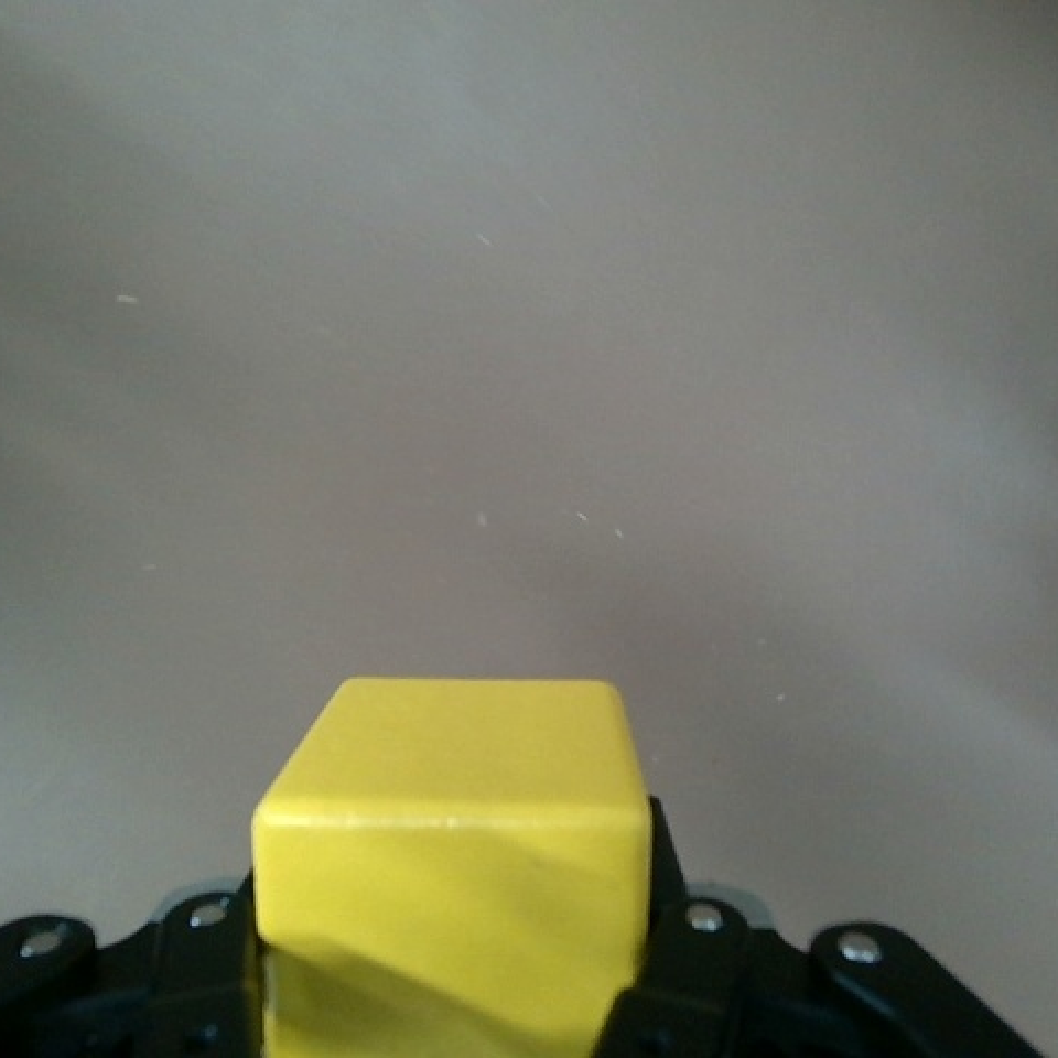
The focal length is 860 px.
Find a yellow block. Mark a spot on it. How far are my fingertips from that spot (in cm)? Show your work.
Where the fingertips would meet: pixel (485, 843), depth: about 16.4 cm
Yellow block: pixel (450, 836), depth: about 10.9 cm
Ahead = object depth - fingertip depth = 10.9 - 16.4 = -5.5 cm
Right of the fingertips: about -0.1 cm
Down from the fingertips: about -2.1 cm
Distance = sqrt(ahead^2 + right^2 + down^2) = sqrt((-5.5)^2 + (-0.1)^2 + (-2.1)^2) = 5.9 cm
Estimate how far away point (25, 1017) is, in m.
0.097
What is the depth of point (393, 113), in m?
0.415
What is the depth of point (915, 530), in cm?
44.7
